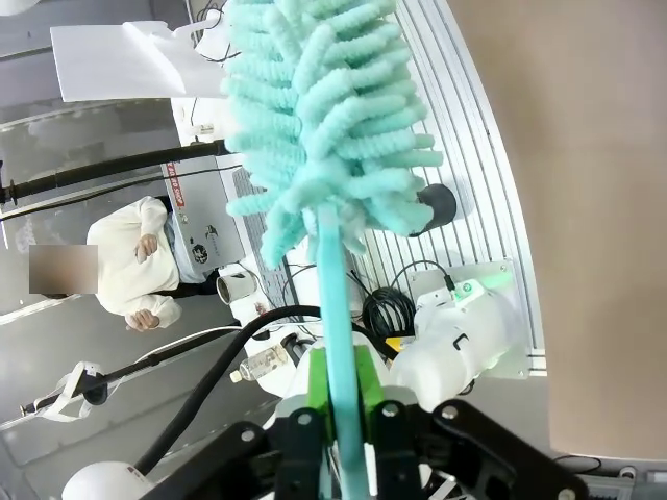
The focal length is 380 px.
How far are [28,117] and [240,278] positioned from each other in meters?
2.220

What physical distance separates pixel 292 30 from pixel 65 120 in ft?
8.830

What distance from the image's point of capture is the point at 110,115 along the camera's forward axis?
214.8cm

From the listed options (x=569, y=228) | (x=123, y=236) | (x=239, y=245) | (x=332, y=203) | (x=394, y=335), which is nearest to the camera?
(x=332, y=203)

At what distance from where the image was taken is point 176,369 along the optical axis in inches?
78.69

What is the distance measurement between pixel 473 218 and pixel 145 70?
29.34 inches

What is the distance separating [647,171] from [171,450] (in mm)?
2320

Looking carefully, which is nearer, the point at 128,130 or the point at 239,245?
the point at 239,245

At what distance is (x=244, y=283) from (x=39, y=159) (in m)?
1.994

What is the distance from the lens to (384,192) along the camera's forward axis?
0.396 feet

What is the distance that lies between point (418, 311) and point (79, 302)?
203.6 centimetres

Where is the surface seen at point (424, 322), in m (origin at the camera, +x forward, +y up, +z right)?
(0.589, -0.097, 0.156)

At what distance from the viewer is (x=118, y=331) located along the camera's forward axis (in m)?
1.968

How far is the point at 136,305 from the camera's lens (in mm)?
1491

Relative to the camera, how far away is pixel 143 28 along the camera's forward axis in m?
0.825

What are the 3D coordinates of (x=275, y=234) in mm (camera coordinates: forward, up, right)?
(128, 9, -17)

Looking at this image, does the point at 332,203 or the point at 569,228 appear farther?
the point at 569,228

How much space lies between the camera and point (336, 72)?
0.108 metres

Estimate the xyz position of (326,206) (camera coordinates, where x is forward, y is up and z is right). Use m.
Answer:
(0.119, 0.017, 0.000)

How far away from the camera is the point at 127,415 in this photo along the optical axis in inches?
72.95

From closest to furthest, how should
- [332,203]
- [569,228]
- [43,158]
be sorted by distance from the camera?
1. [332,203]
2. [569,228]
3. [43,158]

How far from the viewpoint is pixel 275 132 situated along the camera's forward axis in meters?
0.122

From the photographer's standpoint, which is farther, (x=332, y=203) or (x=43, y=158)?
(x=43, y=158)
